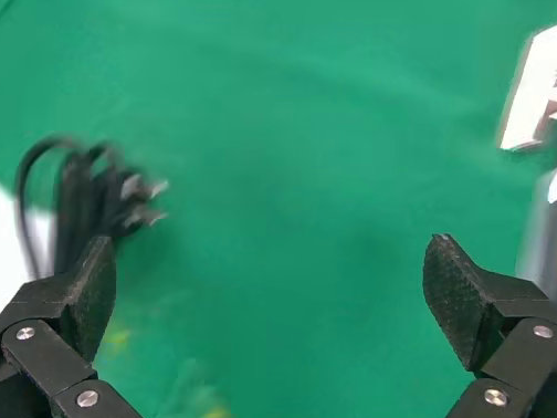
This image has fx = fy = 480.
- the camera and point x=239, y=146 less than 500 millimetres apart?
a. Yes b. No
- a. Yes
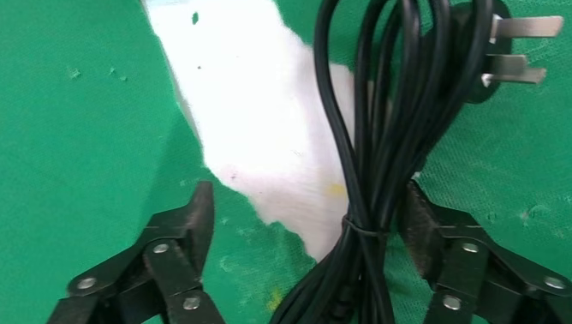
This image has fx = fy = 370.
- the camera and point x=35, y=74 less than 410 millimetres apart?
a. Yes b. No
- a. Yes
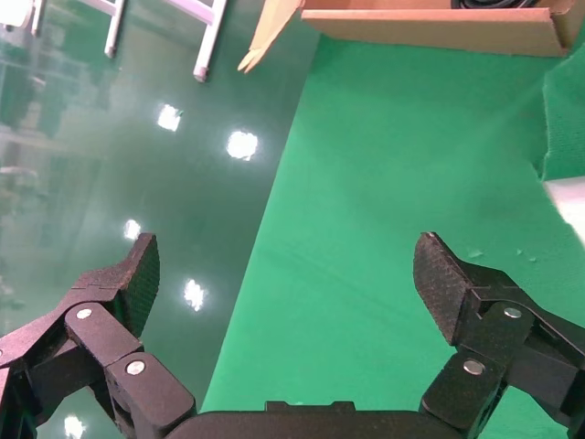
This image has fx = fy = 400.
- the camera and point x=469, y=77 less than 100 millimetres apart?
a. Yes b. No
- b. No
